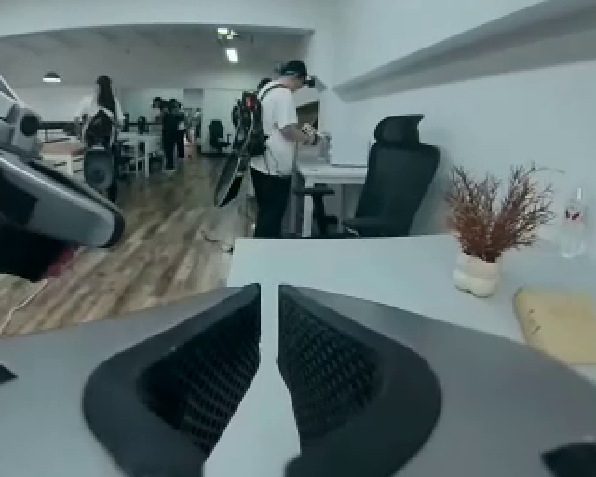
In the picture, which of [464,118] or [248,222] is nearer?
[464,118]

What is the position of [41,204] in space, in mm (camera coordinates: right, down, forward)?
(-146, -10, 126)

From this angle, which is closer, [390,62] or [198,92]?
[390,62]

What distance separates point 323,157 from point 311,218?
28.02 inches

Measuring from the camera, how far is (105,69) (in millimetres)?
3429

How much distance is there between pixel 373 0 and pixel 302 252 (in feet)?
6.01

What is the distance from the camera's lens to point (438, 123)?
4.254ft

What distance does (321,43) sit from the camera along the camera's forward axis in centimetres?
243.6

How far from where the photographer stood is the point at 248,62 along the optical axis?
3871 mm

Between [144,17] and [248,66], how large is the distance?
2.14m

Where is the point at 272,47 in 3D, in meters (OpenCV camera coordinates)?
(-0.367, -3.022, 3.779)

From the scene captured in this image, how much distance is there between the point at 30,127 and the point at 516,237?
2.382 ft

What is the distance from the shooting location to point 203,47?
363.8 cm

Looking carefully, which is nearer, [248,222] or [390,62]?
[390,62]

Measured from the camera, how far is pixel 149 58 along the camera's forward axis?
3526 mm

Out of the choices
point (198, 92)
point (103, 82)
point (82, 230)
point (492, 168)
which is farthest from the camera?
point (198, 92)

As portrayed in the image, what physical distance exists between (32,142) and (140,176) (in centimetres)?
519.2

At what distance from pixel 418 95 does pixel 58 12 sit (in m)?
3.69

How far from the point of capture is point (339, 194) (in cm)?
254.4

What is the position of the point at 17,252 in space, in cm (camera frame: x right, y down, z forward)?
(-19.4, 2.4, 15.0)

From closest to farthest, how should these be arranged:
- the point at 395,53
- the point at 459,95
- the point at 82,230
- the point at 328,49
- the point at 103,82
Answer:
the point at 82,230 → the point at 459,95 → the point at 395,53 → the point at 103,82 → the point at 328,49

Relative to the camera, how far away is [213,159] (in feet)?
14.87

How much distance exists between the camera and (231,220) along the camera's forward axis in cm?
303.1
